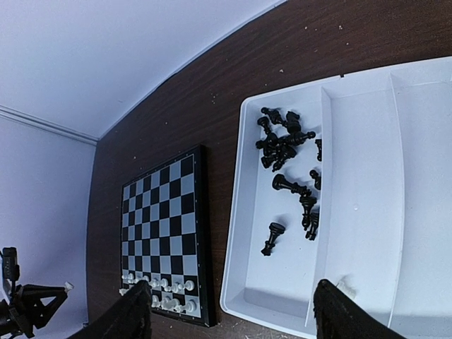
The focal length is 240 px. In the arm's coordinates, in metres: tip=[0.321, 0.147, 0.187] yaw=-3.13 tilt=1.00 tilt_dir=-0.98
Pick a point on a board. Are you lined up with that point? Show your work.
Board: pixel (165, 239)
Spot straight below the gripper: (343, 264)
Gap right in the image: about -0.281 m
Gap up in the image: about 0.043 m
Image right, in the arm's axes = (cos(yaw), sin(yaw)) = (cos(-3.13), sin(-3.13)) = (-1.000, -0.012)
Image up, in the arm's axes = (-sin(yaw), cos(yaw)) = (0.012, -1.000)
Move = gap right * image right + gap up * image up = -0.281 * (-1.000, -0.012) + 0.043 * (0.012, -1.000) = (0.282, -0.040) m
Target = tip + move = (0.321, 0.147) + (0.282, -0.040) = (0.603, 0.107) m
Distance to move = sqrt(0.282^2 + (-0.040)^2) = 0.285 m
Lined up (within 0.02 m)? 0.285 >= 0.02, so no
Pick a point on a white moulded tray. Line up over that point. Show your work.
White moulded tray: pixel (382, 120)
Spot straight below the gripper: (343, 264)
Gap right in the image: about 0.070 m
Gap up in the image: about 0.141 m
Image right, in the arm's axes = (cos(yaw), sin(yaw)) = (cos(-3.13), sin(-3.13)) = (-1.000, -0.012)
Image up, in the arm's axes = (-sin(yaw), cos(yaw)) = (0.012, -1.000)
Move = gap right * image right + gap up * image up = 0.070 * (-1.000, -0.012) + 0.141 * (0.012, -1.000) = (-0.068, -0.142) m
Target = tip + move = (0.321, 0.147) + (-0.068, -0.142) = (0.253, 0.005) m
Distance to move = sqrt((-0.068)^2 + (-0.142)^2) = 0.157 m
Lined up to begin with (within 0.02 m)? 0.157 >= 0.02, so no
